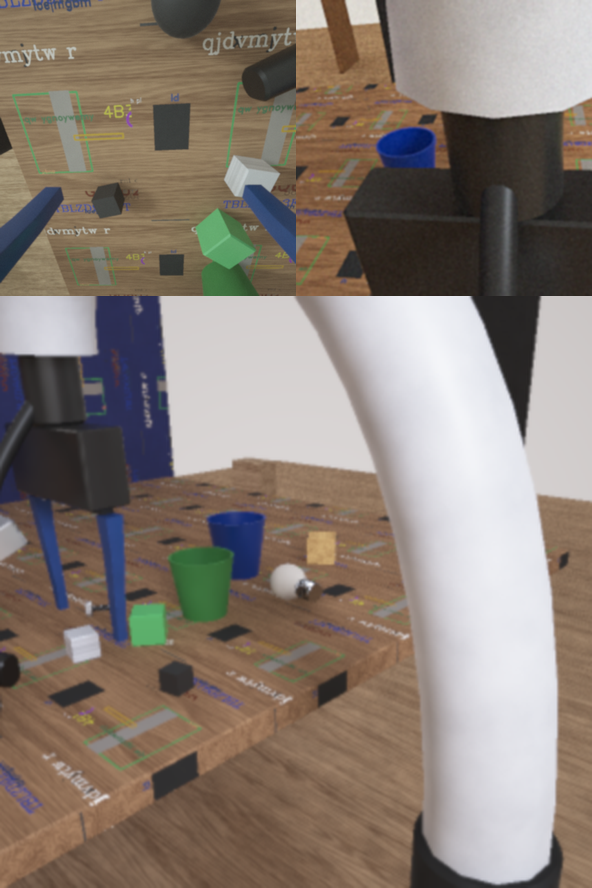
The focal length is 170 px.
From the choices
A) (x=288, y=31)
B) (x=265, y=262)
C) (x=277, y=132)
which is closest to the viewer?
(x=288, y=31)

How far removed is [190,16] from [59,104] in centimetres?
12.4

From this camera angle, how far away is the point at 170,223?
21.0 centimetres

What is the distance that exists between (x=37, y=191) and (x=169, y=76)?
185mm

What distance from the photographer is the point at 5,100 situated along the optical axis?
6.18 inches

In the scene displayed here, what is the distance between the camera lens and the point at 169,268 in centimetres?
24.3

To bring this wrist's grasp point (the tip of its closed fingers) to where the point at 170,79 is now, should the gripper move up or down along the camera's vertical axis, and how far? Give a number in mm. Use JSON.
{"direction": "up", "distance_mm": 83}

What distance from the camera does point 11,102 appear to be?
0.158 m

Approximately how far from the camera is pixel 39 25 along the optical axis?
0.134 metres

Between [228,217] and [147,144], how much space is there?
0.123 m

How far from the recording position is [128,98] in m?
0.154

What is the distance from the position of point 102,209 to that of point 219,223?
12.1 cm

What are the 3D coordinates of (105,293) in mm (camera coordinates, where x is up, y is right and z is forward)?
(-225, -66, 270)

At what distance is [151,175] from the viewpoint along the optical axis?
7.26 inches

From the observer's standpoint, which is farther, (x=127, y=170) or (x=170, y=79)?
(x=127, y=170)

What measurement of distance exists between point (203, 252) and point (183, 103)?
15.1cm

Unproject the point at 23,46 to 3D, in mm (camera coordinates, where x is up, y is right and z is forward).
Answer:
(81, -99, 140)

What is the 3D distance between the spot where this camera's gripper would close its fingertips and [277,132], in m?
0.139

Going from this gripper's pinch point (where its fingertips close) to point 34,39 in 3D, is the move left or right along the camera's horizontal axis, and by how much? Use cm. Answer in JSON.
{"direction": "left", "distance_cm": 9.2}

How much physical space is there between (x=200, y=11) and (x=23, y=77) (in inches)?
5.74

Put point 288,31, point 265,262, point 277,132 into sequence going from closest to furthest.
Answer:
point 288,31
point 277,132
point 265,262

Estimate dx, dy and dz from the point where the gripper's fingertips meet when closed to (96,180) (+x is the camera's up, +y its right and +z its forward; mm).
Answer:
(-10, -58, 88)

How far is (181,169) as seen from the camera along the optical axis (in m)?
0.181

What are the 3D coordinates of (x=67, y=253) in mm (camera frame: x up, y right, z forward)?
(-141, -108, 235)

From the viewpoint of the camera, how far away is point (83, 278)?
0.257 m
